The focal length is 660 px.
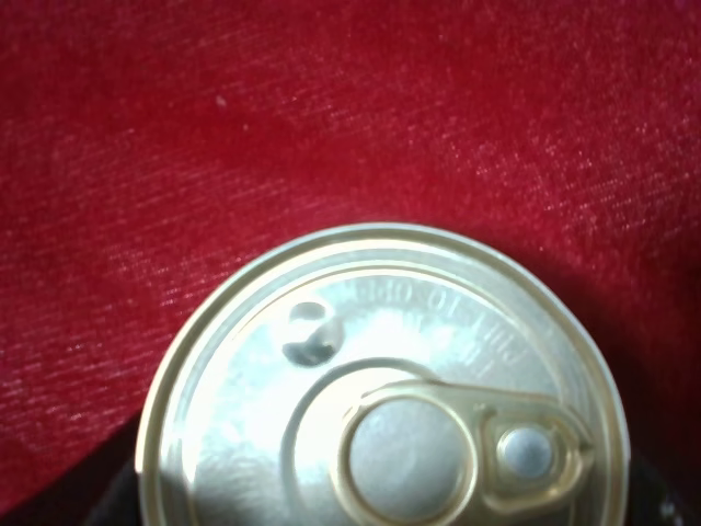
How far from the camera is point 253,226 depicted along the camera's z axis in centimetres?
12.9

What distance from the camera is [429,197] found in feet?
0.424

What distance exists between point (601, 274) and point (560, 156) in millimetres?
24

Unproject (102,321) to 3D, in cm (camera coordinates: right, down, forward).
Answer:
(-4.9, 1.0, 12.8)

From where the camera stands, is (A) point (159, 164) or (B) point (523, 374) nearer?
(B) point (523, 374)

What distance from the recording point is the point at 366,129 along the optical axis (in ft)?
0.429

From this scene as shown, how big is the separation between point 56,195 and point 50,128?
0.013m

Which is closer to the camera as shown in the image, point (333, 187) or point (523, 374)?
point (523, 374)

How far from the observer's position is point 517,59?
13.1 centimetres

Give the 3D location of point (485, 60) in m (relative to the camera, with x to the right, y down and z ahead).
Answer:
(0.025, -0.041, 0.131)

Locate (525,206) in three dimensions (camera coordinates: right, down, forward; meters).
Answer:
(0.032, -0.012, 0.128)

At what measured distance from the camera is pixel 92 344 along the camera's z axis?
0.421 feet

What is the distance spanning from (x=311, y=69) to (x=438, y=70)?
0.025 metres

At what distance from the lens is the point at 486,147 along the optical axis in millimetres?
130

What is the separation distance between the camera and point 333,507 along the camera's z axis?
0.299ft

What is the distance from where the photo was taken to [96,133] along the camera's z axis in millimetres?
132

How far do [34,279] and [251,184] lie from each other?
0.046 m

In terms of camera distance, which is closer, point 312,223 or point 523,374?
point 523,374

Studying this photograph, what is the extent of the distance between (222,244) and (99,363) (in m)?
0.033

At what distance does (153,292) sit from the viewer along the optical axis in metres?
0.129

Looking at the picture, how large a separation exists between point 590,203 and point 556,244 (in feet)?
0.034
